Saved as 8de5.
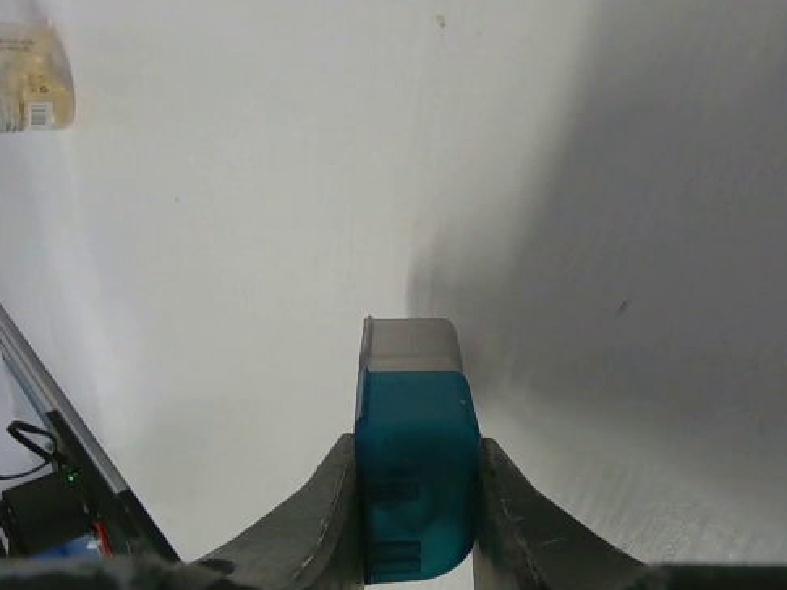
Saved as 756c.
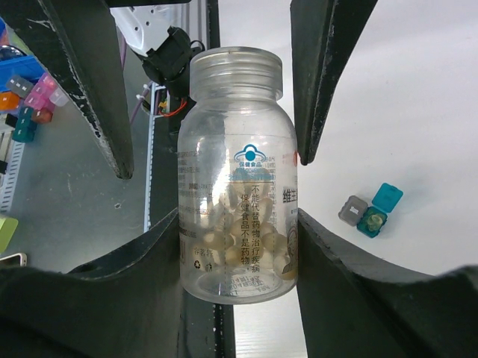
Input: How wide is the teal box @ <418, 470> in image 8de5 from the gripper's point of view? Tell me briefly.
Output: Around 2.3cm across.
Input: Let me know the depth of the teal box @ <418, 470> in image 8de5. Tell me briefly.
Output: It's about 11.6cm away.
